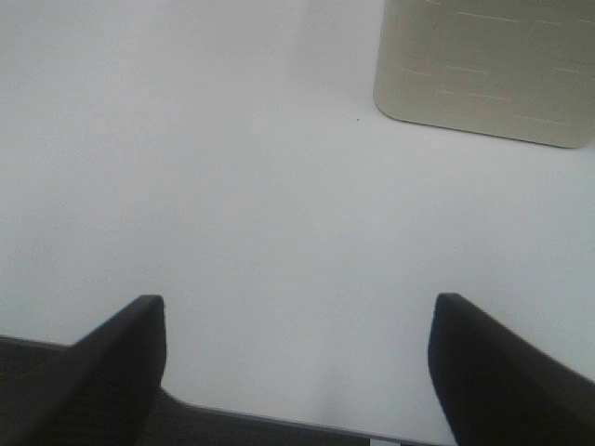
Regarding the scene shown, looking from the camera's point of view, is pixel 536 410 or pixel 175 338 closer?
pixel 536 410

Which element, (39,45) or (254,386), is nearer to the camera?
(254,386)

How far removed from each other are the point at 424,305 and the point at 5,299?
0.307 m

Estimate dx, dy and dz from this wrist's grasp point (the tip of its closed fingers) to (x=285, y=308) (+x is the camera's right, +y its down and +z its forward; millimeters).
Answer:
(-9, 44, 225)

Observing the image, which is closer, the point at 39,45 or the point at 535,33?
the point at 535,33

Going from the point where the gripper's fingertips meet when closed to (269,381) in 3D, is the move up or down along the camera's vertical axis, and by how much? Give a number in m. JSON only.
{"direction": "down", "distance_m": 0.087}

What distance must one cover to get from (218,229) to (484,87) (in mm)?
251

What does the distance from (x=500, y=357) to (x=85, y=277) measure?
0.330 m

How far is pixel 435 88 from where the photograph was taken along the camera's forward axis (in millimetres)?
403

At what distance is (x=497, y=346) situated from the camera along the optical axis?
3.53 inches

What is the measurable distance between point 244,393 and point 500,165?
0.297 meters

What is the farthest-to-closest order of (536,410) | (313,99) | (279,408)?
(313,99) > (279,408) > (536,410)

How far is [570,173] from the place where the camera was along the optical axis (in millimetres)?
427

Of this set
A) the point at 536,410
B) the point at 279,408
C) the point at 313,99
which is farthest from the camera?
the point at 313,99

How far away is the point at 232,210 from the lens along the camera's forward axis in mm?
389

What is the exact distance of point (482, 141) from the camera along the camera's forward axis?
44.3 centimetres

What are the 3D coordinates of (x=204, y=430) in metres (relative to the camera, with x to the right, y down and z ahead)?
(-0.060, 0.143, 0.299)

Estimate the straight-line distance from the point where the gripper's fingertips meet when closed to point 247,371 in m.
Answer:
0.218

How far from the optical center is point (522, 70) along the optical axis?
1.208 feet

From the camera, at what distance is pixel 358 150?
43.0cm

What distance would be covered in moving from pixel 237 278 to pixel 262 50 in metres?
0.265

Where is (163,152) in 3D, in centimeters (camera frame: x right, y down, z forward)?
(-12.1, -4.9, 41.9)

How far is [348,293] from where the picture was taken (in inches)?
13.92

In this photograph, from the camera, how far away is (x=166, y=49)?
49.3 cm

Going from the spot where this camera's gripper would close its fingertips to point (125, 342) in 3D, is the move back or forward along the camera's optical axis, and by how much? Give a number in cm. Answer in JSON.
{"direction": "back", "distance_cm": 2.7}

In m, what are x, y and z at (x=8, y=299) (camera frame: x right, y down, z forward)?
(-0.208, 0.067, 0.339)

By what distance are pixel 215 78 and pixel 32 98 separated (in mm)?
173
